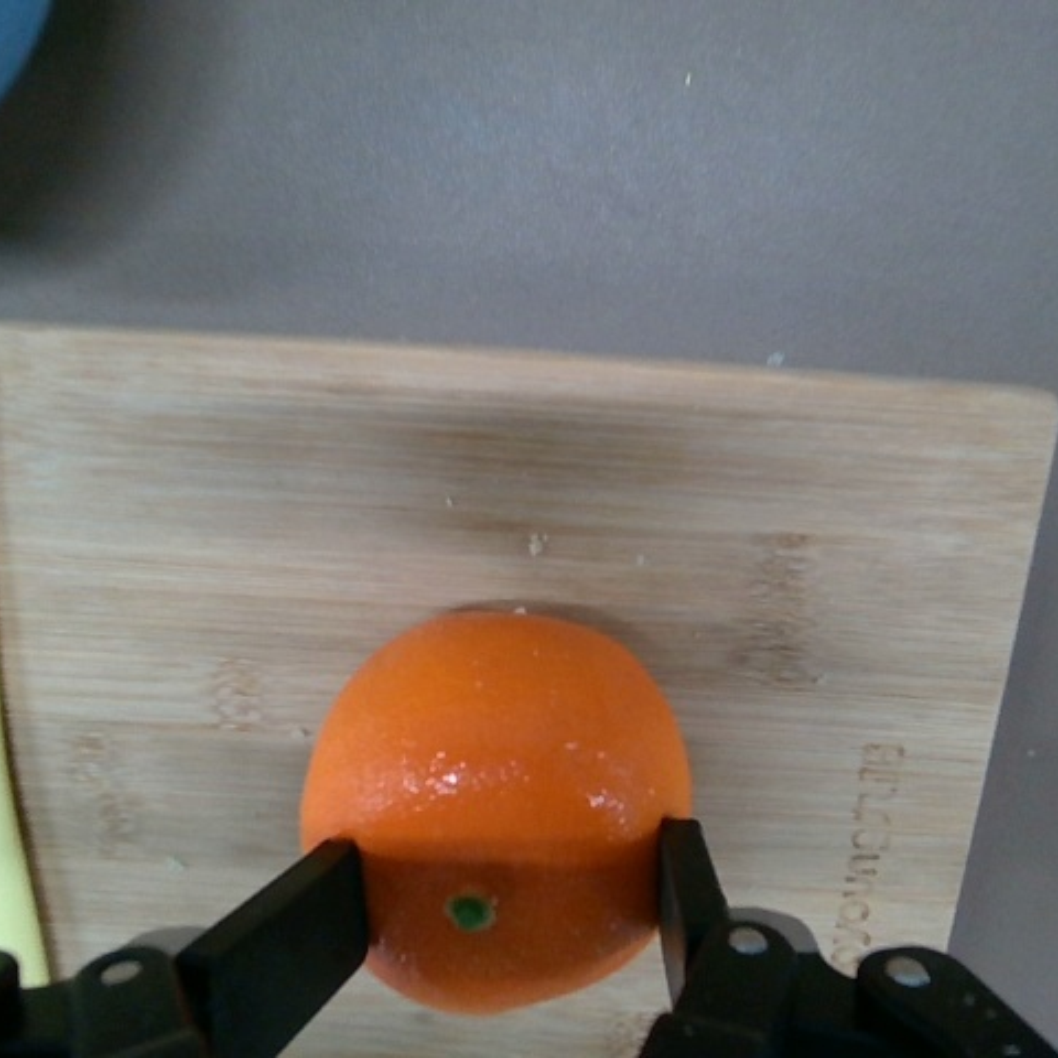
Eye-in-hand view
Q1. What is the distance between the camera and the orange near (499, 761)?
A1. Depth: 5.7 in.

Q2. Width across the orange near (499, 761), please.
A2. Maybe 2.5 in.

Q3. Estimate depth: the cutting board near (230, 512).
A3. The camera is 7.3 in from the cutting board near (230, 512).

